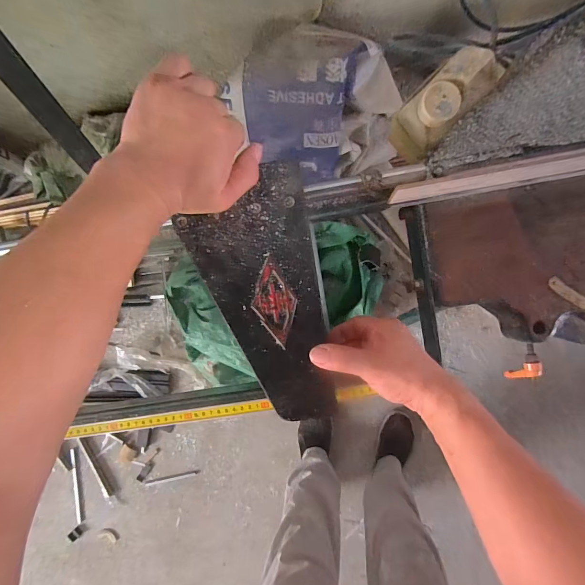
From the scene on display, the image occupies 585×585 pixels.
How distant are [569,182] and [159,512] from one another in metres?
1.41

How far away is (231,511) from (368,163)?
1.19m

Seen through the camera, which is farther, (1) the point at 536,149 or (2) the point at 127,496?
(2) the point at 127,496

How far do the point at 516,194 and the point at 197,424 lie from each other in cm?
108.9

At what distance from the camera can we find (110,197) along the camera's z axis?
27.1 centimetres

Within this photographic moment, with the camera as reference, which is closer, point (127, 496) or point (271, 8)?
point (271, 8)

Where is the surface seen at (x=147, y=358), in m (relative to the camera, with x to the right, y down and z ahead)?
(-0.461, 0.215, 1.108)

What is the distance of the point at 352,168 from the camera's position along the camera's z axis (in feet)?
3.40

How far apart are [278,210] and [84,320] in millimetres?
213

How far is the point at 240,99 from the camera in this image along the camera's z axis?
2.889ft

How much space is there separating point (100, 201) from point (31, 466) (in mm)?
179

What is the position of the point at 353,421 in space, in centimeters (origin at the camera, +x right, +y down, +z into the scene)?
(20.2, 43.4, 114.0)

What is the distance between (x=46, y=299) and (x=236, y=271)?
186 mm

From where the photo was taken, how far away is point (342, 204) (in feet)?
1.45

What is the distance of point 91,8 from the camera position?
31.14 inches

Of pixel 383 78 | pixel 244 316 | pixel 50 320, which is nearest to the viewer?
pixel 50 320

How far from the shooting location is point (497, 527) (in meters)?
0.27

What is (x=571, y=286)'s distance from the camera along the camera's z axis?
0.41 m

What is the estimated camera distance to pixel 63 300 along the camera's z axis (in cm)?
22.2

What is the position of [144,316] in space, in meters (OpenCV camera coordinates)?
(-0.498, 0.086, 1.187)

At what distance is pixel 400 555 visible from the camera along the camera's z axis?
0.71 m

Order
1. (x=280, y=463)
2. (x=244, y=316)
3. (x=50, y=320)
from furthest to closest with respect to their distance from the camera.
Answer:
(x=280, y=463), (x=244, y=316), (x=50, y=320)

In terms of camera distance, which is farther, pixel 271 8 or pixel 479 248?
pixel 271 8
